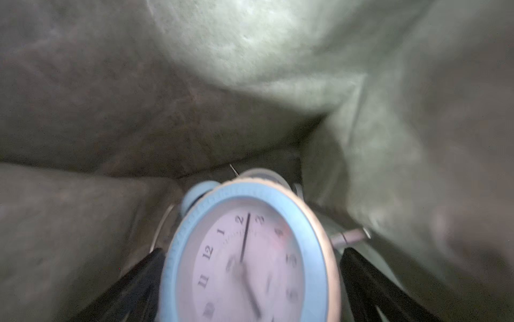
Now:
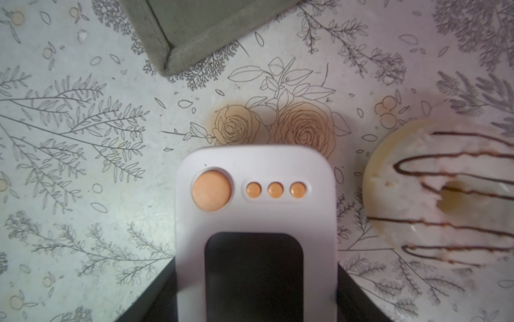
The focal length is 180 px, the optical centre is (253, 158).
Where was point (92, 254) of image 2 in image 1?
out of view
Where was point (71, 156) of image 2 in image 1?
out of view
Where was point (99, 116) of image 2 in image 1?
out of view
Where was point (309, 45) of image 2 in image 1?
out of view
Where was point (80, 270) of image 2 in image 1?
out of view
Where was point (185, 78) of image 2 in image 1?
out of view
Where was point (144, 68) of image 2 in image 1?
out of view
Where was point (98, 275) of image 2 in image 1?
out of view
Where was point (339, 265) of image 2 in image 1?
moved
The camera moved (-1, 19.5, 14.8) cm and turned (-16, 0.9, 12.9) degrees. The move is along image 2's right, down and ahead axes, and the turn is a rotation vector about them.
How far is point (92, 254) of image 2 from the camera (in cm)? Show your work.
Match in image 1: out of view, so can't triangulate
Depth by eye ≈ 11.5 cm
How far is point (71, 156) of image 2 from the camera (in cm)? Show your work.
Match in image 1: out of view, so can't triangulate
Depth by eye ≈ 11.3 cm
